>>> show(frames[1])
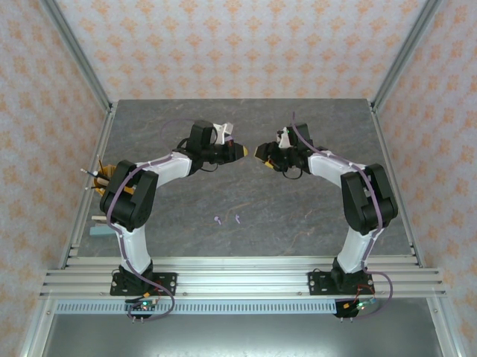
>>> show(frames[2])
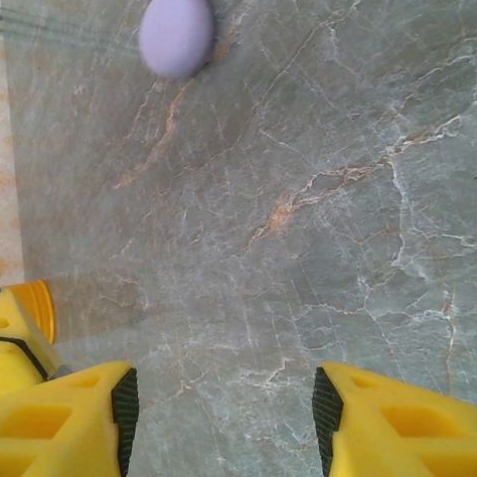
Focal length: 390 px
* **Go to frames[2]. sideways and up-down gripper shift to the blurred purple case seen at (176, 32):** 2.7 cm to the left; 7.7 cm up
